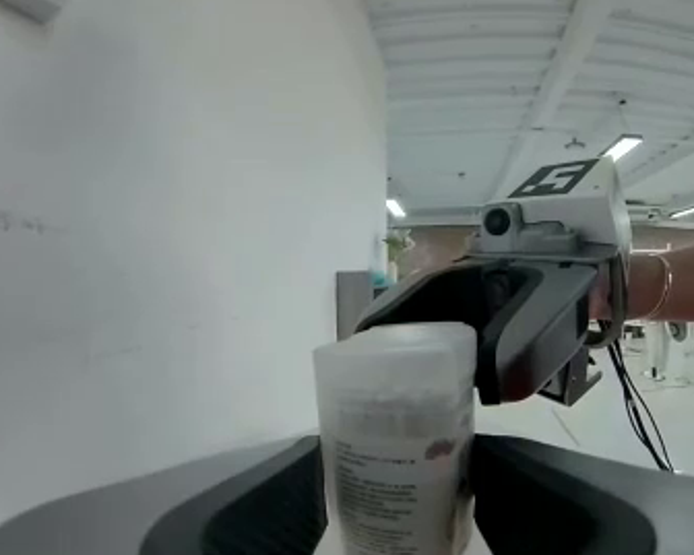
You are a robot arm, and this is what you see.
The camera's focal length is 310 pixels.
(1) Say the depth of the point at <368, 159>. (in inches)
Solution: 62.0 in
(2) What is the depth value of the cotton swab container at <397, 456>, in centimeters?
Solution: 7.3 cm
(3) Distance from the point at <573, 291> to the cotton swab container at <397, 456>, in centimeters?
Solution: 9.9 cm
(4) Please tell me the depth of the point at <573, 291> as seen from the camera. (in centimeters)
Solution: 11.0 cm
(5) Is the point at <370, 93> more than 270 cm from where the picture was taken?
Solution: no
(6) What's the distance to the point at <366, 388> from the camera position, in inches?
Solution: 3.1 in
